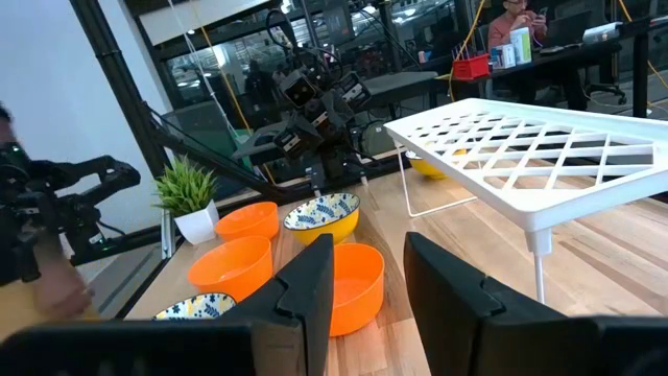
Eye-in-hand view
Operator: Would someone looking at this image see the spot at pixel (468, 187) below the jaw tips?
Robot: No.
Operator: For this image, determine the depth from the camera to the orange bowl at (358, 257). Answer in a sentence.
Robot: The orange bowl at (358, 257) appears at a camera distance of 41.5 cm.
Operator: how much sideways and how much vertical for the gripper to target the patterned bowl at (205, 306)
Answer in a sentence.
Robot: Along its own axes, the gripper should go toward the patterned bowl at (205, 306) by 16.6 cm to the left and 20.3 cm down.
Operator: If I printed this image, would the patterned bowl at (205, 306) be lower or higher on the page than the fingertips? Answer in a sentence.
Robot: In the image, the patterned bowl at (205, 306) appears lower than the fingertips.
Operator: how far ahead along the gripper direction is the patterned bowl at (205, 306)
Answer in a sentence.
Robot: Counting only the direction the gripper points, the patterned bowl at (205, 306) is ahead of the jaw tips by 21.6 cm.
